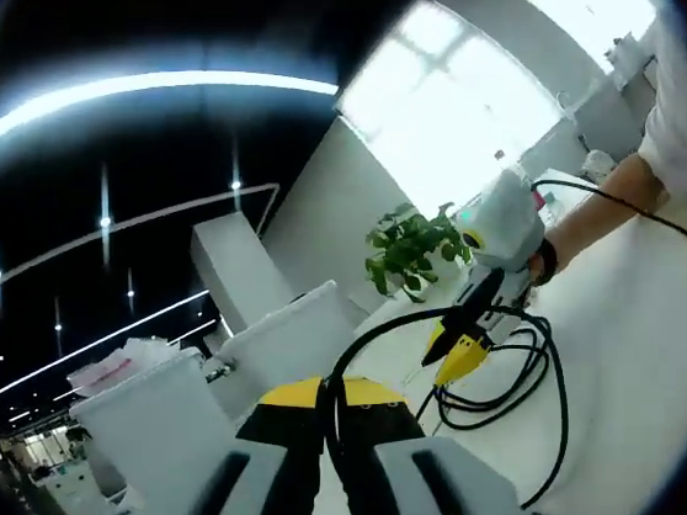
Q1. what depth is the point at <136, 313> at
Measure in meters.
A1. It's roughly 3.662 m from the lens.

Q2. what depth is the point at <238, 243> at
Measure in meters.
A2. It's roughly 3.065 m from the lens.

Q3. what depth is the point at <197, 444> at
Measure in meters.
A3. It's roughly 0.438 m from the lens.

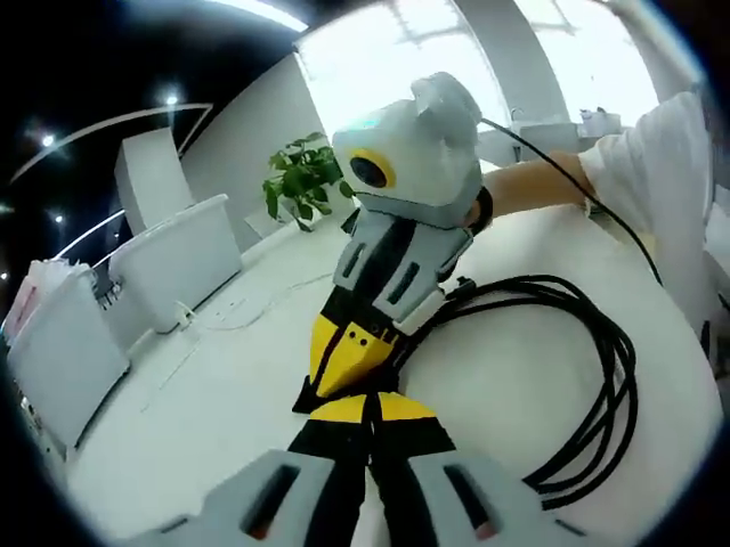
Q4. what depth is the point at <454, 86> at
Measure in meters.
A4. It's roughly 0.089 m from the lens.

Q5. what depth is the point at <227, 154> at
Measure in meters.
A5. It's roughly 2.613 m from the lens.

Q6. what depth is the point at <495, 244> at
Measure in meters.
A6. It's roughly 0.262 m from the lens.

